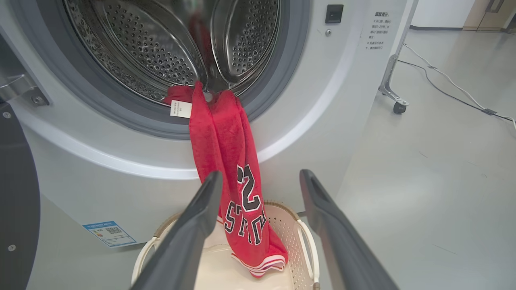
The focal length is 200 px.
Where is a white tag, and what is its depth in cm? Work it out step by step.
Location: (180, 109)
Edge pixels: (170, 107), (191, 110)
Apparent size = √((191 - 170)² + (110 - 107)²) = 21 px
Real size ≈ 3.1 cm
Distance = focal length × real size / apparent size = 200 × 3.1 / 21 = 29.5 cm
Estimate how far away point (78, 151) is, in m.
0.283
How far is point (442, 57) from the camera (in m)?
1.585
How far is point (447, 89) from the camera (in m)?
1.151
